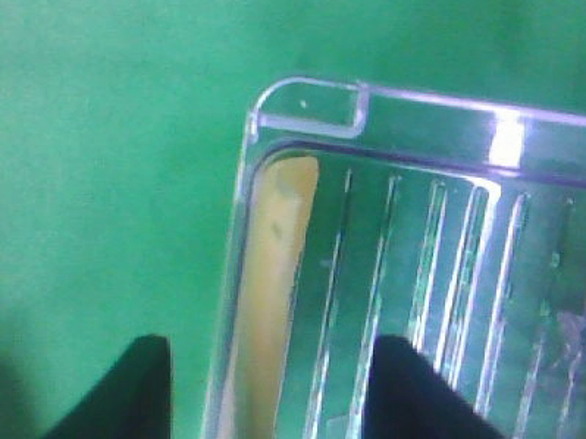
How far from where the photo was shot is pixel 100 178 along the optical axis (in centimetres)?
17.4

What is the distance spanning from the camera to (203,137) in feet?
0.568

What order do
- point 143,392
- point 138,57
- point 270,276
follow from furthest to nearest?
1. point 138,57
2. point 270,276
3. point 143,392

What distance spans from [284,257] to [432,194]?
2.90 inches

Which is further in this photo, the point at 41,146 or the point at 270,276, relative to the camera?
the point at 41,146

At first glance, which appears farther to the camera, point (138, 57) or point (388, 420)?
point (138, 57)

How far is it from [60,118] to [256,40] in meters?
0.049

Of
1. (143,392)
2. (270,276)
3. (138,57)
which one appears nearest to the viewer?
(143,392)

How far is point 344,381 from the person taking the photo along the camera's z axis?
190 mm

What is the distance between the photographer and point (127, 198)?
0.574 ft

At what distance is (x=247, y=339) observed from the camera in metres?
0.119

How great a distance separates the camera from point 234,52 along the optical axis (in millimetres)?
169

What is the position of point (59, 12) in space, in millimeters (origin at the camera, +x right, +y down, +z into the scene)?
(-53, -47, 165)

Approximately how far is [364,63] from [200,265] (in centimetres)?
6.2

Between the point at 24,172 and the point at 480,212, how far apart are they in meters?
0.110

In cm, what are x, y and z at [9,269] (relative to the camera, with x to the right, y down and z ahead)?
(-6.9, 1.2, 17.7)

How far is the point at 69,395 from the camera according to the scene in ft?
0.605

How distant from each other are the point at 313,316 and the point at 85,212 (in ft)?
0.203

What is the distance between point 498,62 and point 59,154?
105 millimetres

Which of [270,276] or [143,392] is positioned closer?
[143,392]

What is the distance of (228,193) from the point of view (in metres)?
0.176

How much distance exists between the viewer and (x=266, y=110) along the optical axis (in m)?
0.134

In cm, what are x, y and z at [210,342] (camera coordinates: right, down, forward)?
(-2.1, 3.1, 18.4)
